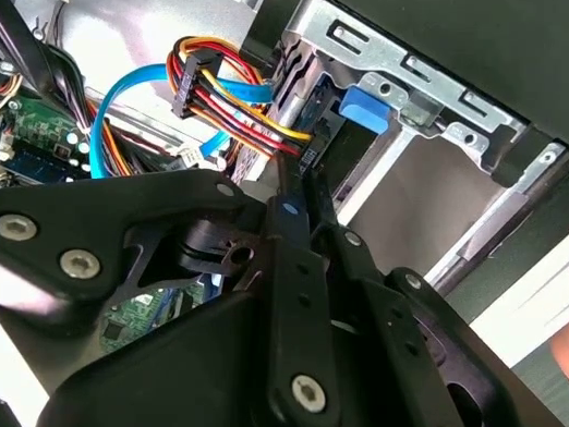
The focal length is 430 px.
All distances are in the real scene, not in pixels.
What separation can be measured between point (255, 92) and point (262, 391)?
0.144m

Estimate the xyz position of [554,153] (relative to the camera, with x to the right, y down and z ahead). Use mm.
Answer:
(89, -20, 145)

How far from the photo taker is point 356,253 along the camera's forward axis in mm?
119

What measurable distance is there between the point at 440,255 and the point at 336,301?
0.081 metres

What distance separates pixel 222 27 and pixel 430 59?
0.615 ft

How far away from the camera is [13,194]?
74 mm

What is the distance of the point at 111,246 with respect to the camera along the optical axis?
0.249 ft

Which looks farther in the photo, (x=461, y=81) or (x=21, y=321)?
(x=461, y=81)

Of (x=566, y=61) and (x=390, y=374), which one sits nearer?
(x=390, y=374)

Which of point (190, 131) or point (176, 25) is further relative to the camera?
point (190, 131)

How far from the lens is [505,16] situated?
11.8 centimetres

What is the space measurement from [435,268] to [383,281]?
65mm

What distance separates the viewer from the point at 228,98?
14.7 centimetres

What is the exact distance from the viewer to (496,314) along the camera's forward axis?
16.45 inches

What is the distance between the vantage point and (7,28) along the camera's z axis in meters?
0.159

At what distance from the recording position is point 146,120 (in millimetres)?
307

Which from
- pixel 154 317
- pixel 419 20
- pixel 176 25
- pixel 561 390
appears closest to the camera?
pixel 419 20

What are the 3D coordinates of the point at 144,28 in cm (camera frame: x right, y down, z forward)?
(-9.2, -12.1, 27.6)

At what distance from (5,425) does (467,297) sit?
0.345 meters

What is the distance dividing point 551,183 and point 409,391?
0.355 ft

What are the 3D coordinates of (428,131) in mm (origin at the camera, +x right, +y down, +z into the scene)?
(51, -29, 154)

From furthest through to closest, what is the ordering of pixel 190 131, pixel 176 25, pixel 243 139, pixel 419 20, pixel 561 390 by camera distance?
pixel 561 390 > pixel 190 131 > pixel 176 25 > pixel 243 139 > pixel 419 20

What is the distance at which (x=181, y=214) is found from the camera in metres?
0.096
